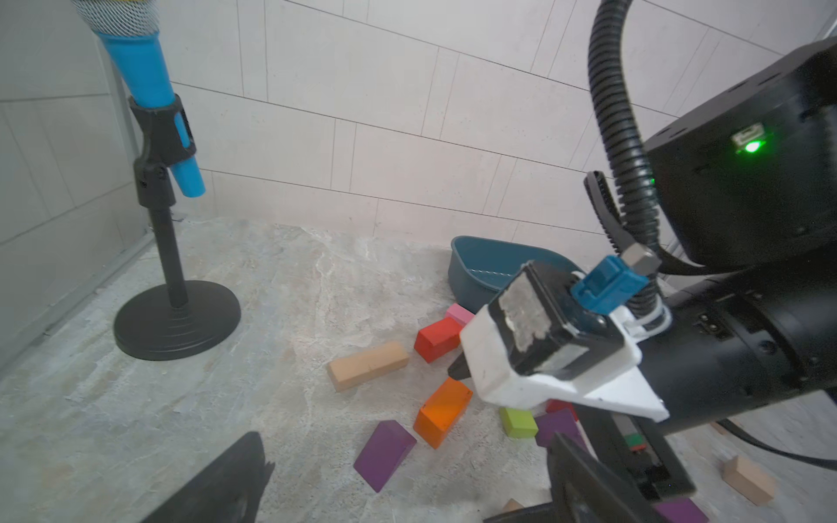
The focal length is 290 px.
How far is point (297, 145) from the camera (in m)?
0.561
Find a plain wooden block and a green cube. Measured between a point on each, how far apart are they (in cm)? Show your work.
Plain wooden block: pixel (353, 369), depth ~ 31.9 cm
Green cube: pixel (518, 422), depth ~ 31.3 cm
Gap in the image plane ~ 18.6 cm
Depth gap = 31.9 - 31.3 = 0.6 cm
Total distance = sqrt(gap in the image plane**2 + depth gap**2) = sqrt(18.6**2 + 0.6**2) = 18.6 cm
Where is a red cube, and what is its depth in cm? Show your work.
Location: (437, 340)
Edges: (431, 324), (447, 352)
Span in pixels = sqrt((447 - 431)**2 + (352 - 324)**2) = 32 px
True span ~ 4.1 cm
Depth = focal length * true span / span in pixels = 290 * 4.1 / 32 = 37.2 cm
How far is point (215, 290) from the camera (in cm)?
37.4
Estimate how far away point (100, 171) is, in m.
0.402
